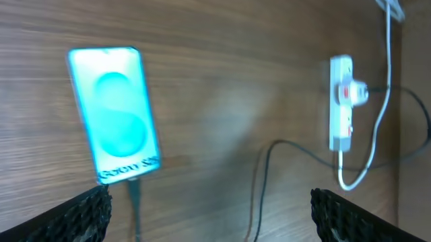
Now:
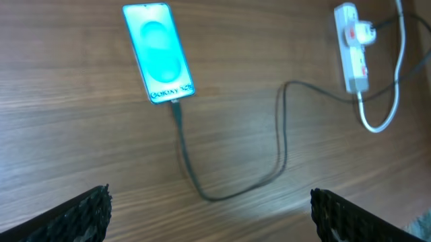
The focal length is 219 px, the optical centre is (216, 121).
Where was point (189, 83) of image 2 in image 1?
[154, 154]
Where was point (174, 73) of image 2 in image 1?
[136, 144]
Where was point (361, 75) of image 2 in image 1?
[347, 135]
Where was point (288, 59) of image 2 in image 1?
[276, 116]
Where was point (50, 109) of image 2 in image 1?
out of view
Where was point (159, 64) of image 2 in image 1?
[115, 131]
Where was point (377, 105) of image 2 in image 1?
[354, 161]
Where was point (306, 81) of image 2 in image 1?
[291, 140]
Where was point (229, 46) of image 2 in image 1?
[212, 103]
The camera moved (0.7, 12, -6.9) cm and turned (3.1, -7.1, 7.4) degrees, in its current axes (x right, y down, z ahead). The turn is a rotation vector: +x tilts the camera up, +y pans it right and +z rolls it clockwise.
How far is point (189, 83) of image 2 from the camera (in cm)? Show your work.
In image 1: (154, 154)
Lens distortion: small
Without the rotation = (154, 154) rotated by (-3.1, 7.1, -7.4) degrees = (187, 171)
Shift in y = 171 - 83 = 88 px
Pixels from centre = 171 - 121 = 50 px
Depth = (focal length · move down - pixels from centre · move ahead) / shift = (219 · 12 - 50 · (-6.9)) / 88 = (2628 - (-345)) / 88 = 2973 / 88 = 33.8 cm
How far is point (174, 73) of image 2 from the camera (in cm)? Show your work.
In image 1: (136, 144)
Lens distortion: small
Without the rotation = (136, 144) rotated by (-3.1, 7.1, -7.4) degrees = (169, 163)
Shift in y = 163 - 73 = 90 px
Pixels from centre = 163 - 121 = 42 px
Depth = (focal length · move down - pixels from centre · move ahead) / shift = (219 · 12 - 42 · (-6.9)) / 90 = (2628 - (-289.8)) / 90 = 2917.8 / 90 = 32.4 cm
